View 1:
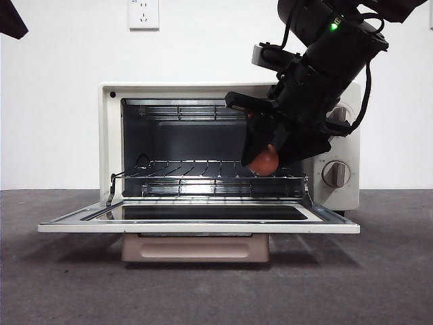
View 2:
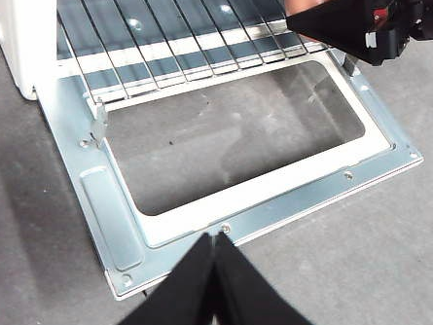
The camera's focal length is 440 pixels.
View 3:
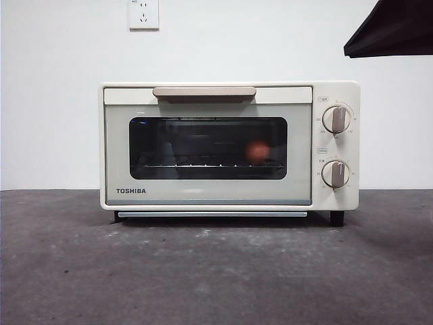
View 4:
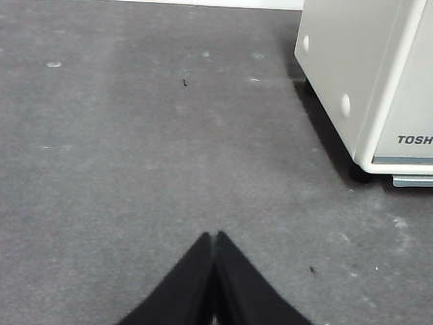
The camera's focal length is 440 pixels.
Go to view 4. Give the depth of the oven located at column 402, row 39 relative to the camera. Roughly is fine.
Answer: That's 26 centimeters.
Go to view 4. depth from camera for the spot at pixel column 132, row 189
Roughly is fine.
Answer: 32 centimeters, roughly.
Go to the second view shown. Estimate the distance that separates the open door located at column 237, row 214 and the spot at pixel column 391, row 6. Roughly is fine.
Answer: Just about 20 centimeters.
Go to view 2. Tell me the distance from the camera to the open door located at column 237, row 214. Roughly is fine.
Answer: Its depth is about 35 centimeters.
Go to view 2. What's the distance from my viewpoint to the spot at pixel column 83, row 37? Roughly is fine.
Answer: It's about 39 centimeters away.
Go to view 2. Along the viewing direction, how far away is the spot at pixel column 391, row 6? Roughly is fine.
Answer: 33 centimeters, roughly.
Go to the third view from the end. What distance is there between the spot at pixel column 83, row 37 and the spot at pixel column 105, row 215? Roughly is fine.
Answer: I'd say 16 centimeters.
